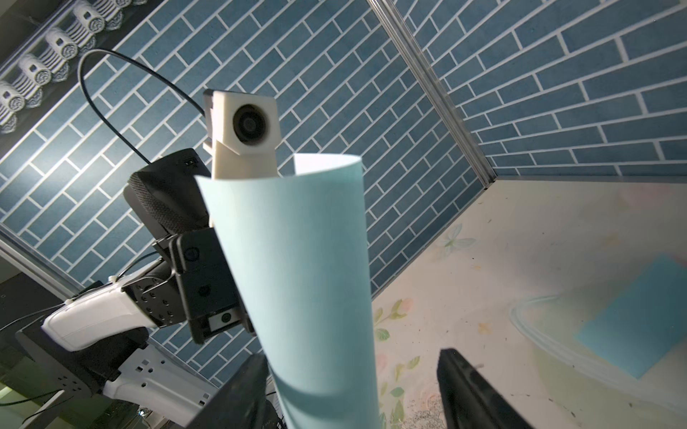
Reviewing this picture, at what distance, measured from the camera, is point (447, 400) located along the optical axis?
0.276 feet

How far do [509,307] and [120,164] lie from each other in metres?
0.838

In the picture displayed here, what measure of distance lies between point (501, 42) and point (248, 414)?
619 millimetres

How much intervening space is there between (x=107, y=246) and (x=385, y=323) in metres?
0.693

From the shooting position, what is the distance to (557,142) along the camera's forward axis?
0.503 metres

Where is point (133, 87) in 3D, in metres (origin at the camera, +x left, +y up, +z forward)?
(0.470, 0.277, 0.531)

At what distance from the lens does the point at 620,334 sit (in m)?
0.276

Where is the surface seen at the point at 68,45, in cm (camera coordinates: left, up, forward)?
(57.1, 33.9, 49.5)

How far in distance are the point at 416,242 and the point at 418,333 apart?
0.317 m

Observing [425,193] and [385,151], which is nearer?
[385,151]

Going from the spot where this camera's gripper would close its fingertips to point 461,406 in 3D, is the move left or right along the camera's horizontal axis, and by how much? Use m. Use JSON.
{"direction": "right", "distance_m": 0.034}

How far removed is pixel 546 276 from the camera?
0.383m

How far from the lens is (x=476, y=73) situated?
1.772ft

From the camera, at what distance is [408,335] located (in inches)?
19.21

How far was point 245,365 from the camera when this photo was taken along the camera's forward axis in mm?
85

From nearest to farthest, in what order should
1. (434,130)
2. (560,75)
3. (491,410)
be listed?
1. (491,410)
2. (560,75)
3. (434,130)

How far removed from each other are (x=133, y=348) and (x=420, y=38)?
0.811 metres

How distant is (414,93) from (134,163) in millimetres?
718

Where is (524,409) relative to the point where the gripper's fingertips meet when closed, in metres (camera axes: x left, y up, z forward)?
(-0.211, -0.157, 0.191)

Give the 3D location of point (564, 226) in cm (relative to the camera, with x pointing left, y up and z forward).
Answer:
(-38.6, -0.6, 42.7)

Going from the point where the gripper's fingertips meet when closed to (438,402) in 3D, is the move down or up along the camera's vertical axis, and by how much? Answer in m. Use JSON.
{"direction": "down", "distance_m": 0.198}

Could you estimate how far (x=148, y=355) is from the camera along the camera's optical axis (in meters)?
0.351

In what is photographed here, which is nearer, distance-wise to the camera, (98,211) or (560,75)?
(560,75)

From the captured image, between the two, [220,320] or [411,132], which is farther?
[411,132]

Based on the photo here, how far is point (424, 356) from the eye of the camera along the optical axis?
0.426 metres

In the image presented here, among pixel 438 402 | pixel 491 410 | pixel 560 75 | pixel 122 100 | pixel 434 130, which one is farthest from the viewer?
pixel 434 130

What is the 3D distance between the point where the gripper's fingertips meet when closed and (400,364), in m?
0.417
